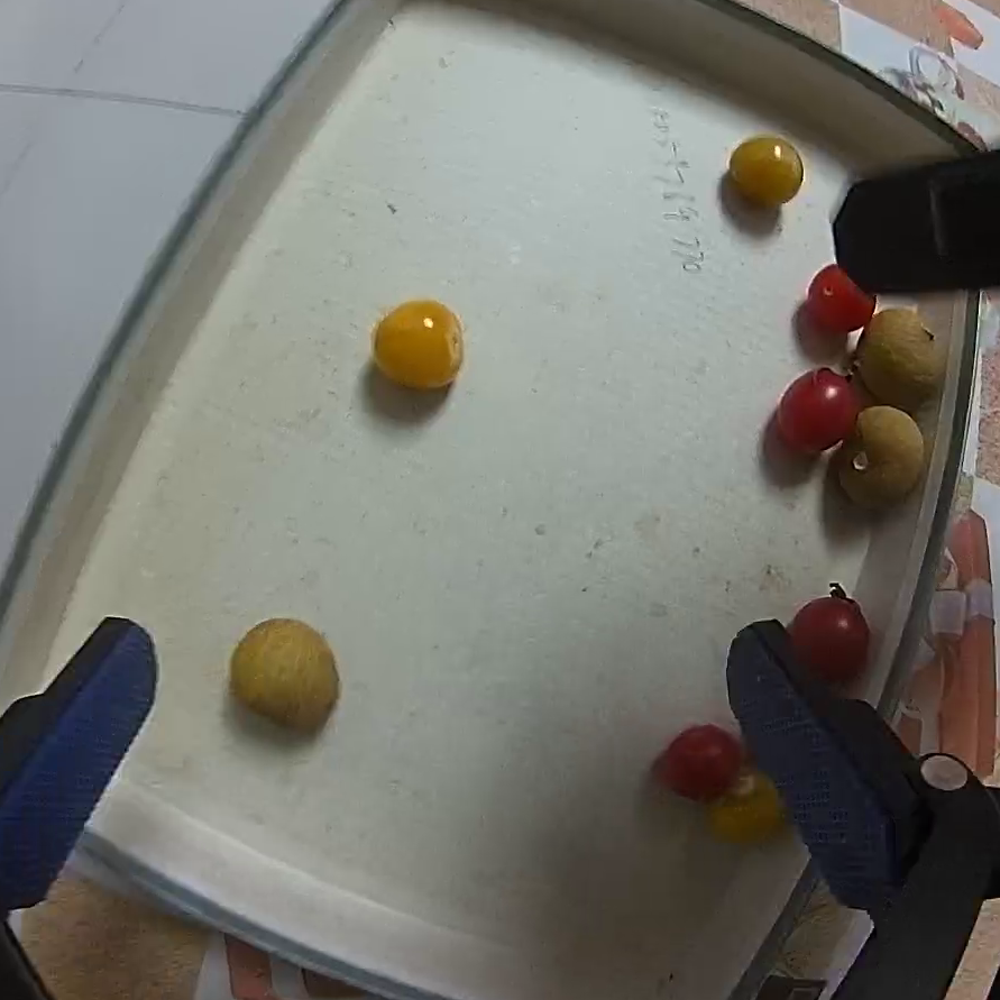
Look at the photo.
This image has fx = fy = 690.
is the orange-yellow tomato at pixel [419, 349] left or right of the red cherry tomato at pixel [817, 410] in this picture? left
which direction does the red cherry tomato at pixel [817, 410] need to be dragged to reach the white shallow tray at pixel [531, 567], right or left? left
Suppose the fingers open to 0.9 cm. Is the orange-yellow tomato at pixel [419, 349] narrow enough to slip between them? No
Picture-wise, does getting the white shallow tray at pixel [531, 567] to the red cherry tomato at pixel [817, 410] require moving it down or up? up
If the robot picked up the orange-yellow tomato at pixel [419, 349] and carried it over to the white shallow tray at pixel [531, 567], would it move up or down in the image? down
